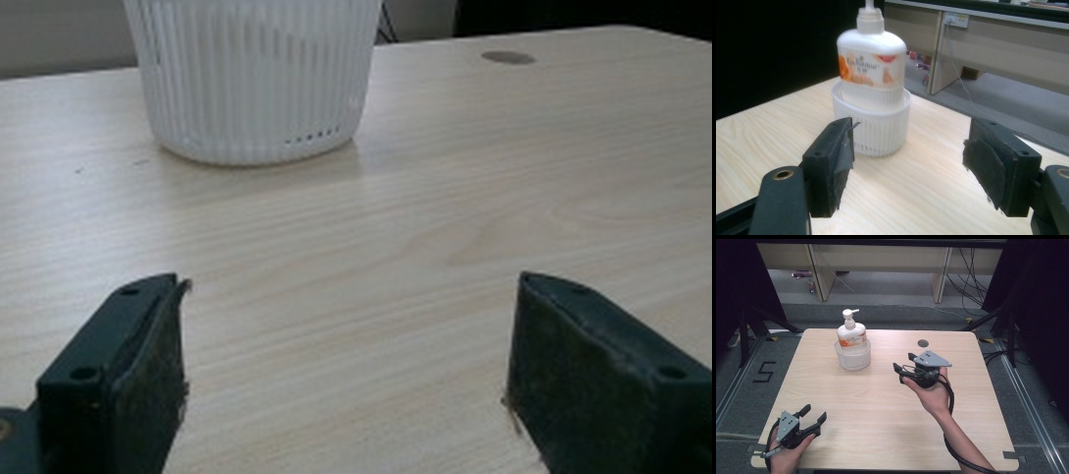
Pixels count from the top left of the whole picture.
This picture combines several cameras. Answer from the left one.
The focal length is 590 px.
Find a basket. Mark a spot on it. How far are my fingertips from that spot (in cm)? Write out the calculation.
Where the fingertips would meet: at (350, 310), depth ≈ 11.4 cm
Basket: at (253, 69), depth ≈ 28.8 cm
Ahead = object depth - fingertip depth = 28.8 - 11.4 = 17.4 cm
Right of the fingertips ≈ -3.3 cm
Down from the fingertips ≈ -10.7 cm
Total distance = √(ahead² + right² + down²) = √(17.4² + (-3.3)² + (-10.7)²) = 20.7 cm
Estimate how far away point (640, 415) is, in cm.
6.8
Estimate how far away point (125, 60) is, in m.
1.571
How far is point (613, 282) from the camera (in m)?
0.242
